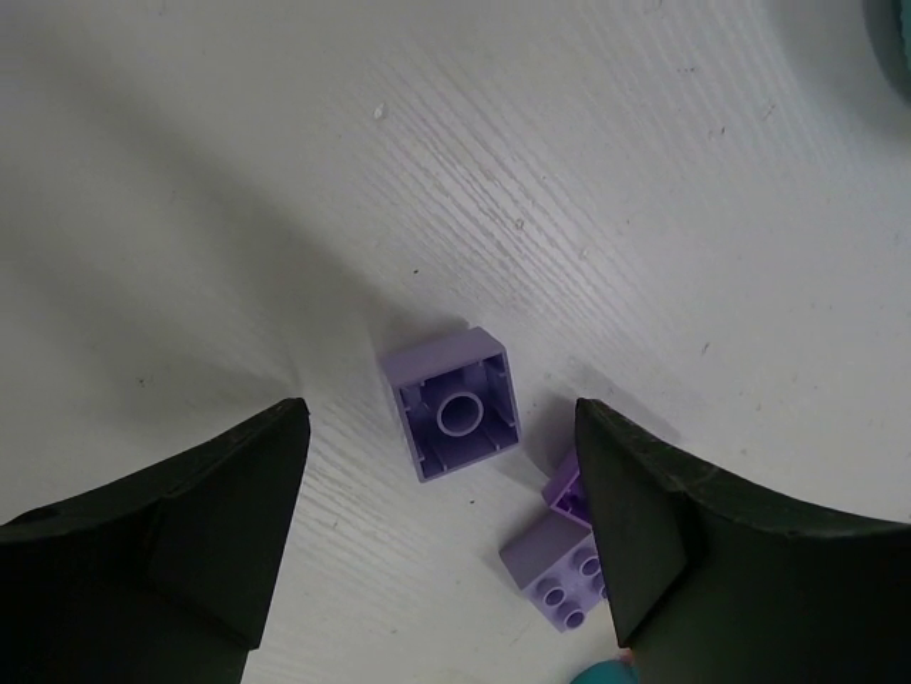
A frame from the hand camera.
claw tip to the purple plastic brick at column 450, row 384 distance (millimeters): 9
